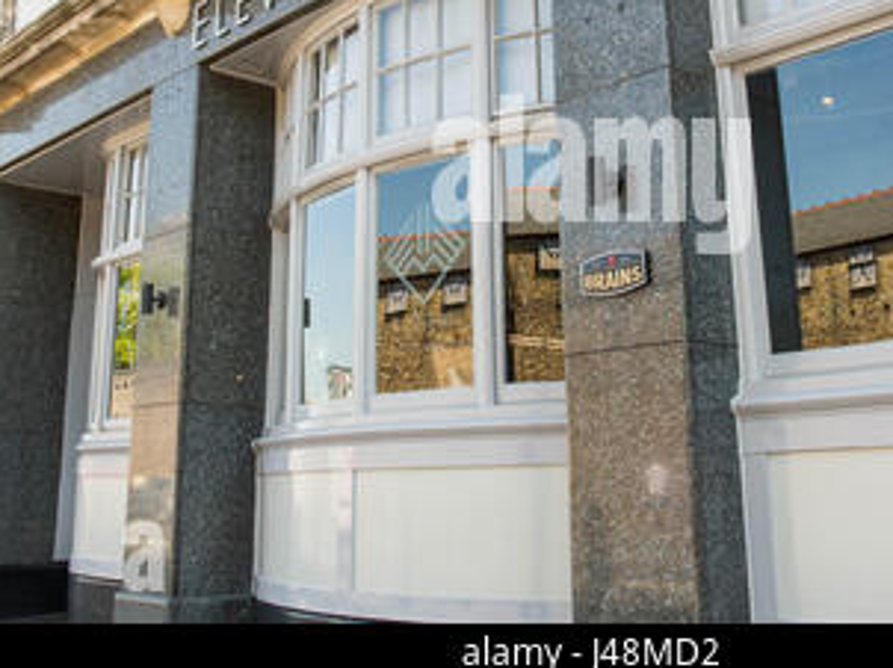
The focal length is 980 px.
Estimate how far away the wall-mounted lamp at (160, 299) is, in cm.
657.0
